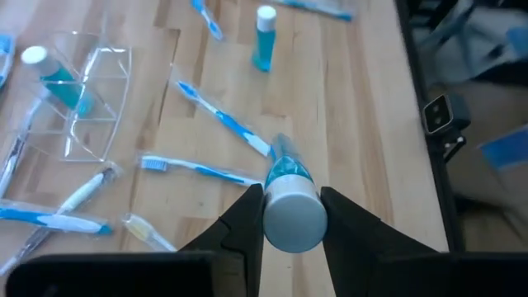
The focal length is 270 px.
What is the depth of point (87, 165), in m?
0.327
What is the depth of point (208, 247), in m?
0.060
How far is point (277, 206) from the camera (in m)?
0.086
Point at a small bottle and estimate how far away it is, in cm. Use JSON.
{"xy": [288, 194], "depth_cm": 8.6}
